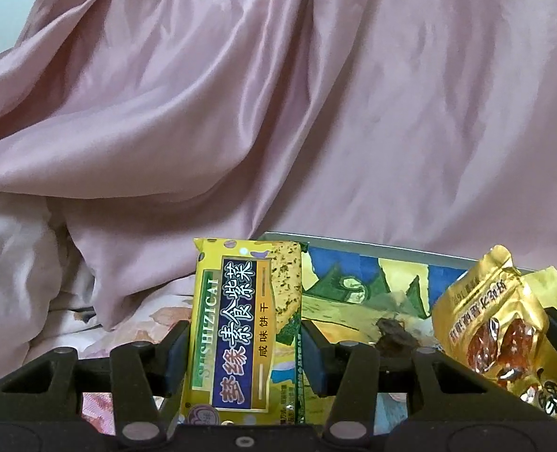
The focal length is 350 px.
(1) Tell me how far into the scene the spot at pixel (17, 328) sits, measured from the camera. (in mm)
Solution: 223mm
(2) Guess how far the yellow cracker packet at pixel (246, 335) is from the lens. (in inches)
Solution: 5.6in
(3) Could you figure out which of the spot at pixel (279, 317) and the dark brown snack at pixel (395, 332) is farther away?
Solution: The dark brown snack at pixel (395, 332)
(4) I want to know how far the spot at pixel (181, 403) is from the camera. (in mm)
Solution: 124mm
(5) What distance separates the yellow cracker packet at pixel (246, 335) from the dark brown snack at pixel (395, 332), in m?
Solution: 0.117m
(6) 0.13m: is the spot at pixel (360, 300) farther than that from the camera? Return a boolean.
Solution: True
